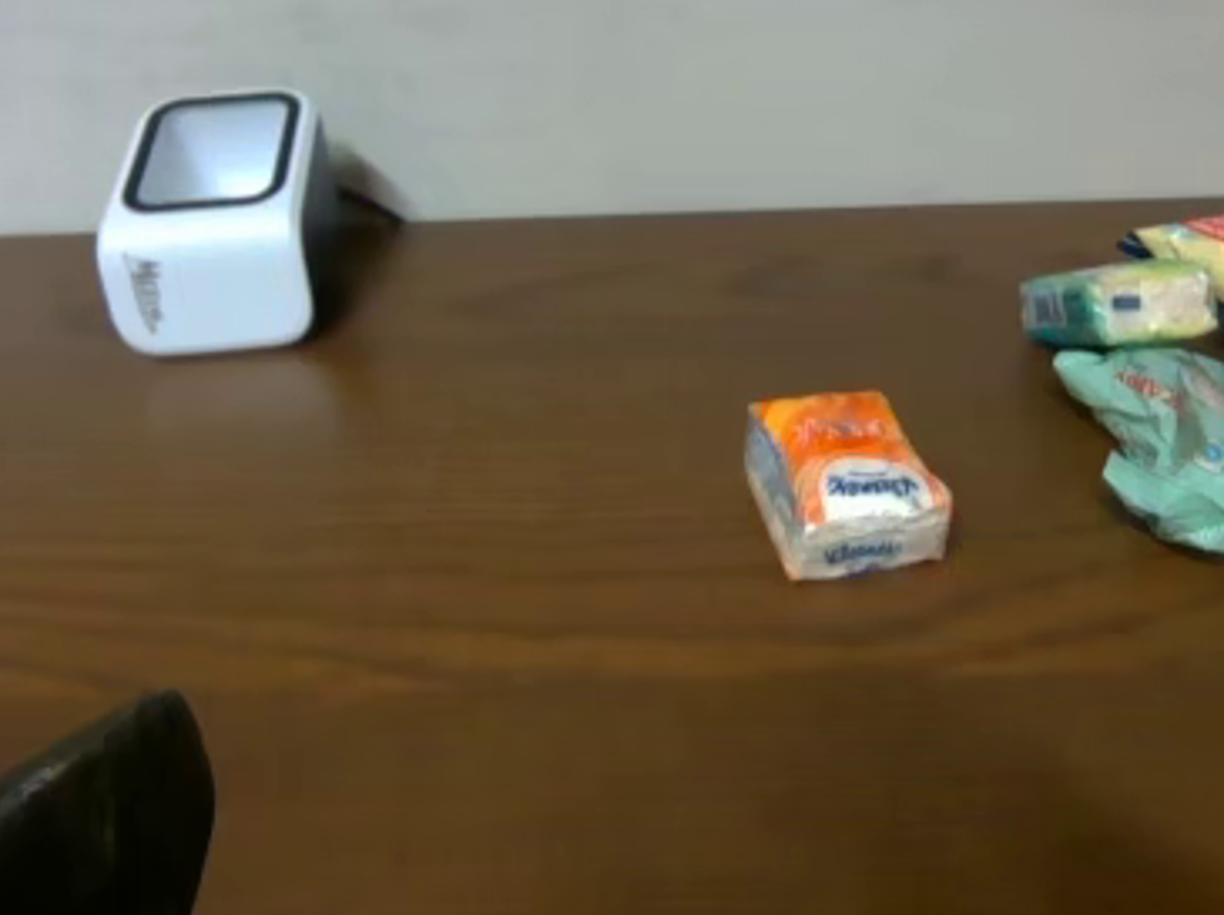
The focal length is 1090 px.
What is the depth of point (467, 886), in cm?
26.7
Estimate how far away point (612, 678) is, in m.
0.324
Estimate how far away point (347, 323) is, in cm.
52.2
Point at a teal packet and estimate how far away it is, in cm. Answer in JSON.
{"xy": [1192, 480], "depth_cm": 36.4}
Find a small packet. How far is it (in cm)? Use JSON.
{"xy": [840, 480], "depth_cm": 35.6}
